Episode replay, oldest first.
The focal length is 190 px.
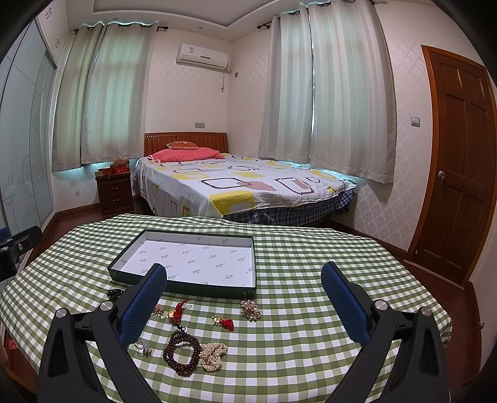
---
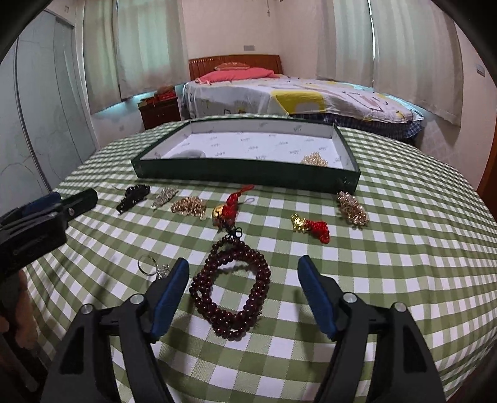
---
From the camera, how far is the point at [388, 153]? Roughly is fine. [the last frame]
0.3 meters
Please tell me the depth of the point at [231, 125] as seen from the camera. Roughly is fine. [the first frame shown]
2.9 meters
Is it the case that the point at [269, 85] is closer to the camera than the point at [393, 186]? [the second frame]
No
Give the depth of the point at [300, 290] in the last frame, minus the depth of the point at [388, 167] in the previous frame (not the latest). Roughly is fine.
-1.1 meters
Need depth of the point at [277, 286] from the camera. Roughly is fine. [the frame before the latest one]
0.4 meters
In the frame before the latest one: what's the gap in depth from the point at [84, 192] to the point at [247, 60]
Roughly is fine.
0.4 meters
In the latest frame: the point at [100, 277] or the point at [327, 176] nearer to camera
The point at [100, 277]
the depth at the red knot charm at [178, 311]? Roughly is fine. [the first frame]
0.3 meters
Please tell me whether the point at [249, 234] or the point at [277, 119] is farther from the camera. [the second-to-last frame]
The point at [277, 119]
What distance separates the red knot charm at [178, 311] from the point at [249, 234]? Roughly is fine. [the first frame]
0.4 meters
